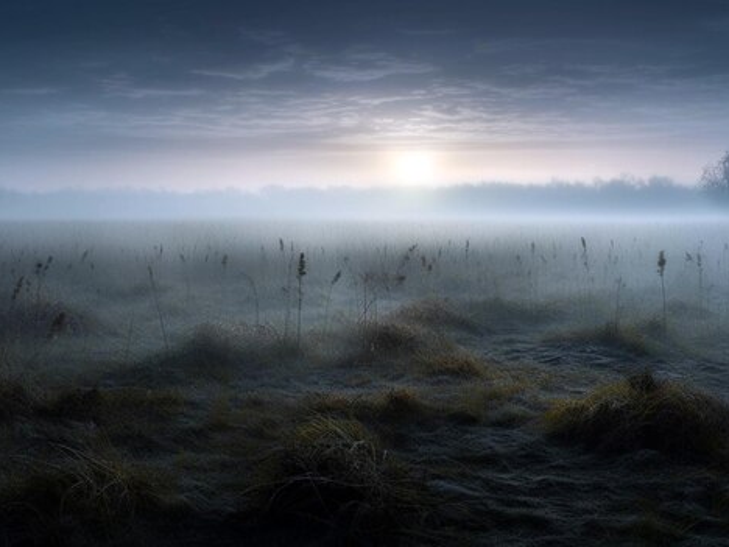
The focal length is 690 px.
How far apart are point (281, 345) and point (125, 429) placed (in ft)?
12.3

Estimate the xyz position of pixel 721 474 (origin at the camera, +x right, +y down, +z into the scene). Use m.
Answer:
(2.84, 1.60, 5.28)

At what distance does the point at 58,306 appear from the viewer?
41.3 feet

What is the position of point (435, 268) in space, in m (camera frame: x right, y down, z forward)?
(2.13, -0.14, 20.45)

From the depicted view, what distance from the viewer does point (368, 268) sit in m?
20.3

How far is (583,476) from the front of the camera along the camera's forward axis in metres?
5.46

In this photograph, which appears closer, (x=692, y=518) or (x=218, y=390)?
(x=692, y=518)

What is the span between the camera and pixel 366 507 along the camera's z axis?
4462 millimetres

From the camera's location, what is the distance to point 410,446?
6.30 metres

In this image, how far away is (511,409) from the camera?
7224 millimetres

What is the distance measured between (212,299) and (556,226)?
4335cm

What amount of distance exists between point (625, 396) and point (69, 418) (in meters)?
5.48

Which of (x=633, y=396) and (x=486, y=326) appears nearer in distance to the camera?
(x=633, y=396)

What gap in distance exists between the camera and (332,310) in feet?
47.3

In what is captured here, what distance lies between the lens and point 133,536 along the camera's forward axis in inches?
178

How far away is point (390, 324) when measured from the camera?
10.6 meters

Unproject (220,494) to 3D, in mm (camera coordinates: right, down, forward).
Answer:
(-1080, 1667, 5251)

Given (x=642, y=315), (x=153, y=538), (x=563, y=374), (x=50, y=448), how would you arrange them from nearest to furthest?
(x=153, y=538), (x=50, y=448), (x=563, y=374), (x=642, y=315)

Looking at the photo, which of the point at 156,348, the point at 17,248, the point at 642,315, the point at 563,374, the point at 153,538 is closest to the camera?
the point at 153,538

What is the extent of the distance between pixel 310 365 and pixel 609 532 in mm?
5893

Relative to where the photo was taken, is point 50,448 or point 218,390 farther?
point 218,390

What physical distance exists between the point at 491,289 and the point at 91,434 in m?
12.5

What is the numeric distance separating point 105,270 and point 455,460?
17.8 meters
